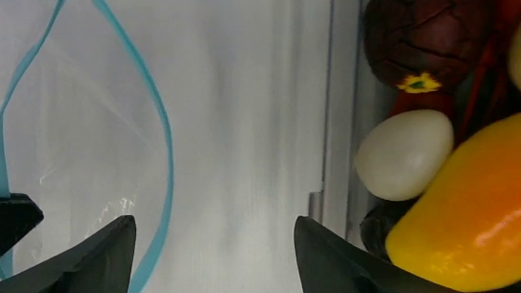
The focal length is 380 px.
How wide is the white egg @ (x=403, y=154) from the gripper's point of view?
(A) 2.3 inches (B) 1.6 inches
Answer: A
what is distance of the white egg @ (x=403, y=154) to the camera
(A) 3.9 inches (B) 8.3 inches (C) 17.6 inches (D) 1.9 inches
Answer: B
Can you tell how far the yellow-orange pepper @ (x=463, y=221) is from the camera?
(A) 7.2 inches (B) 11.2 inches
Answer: A
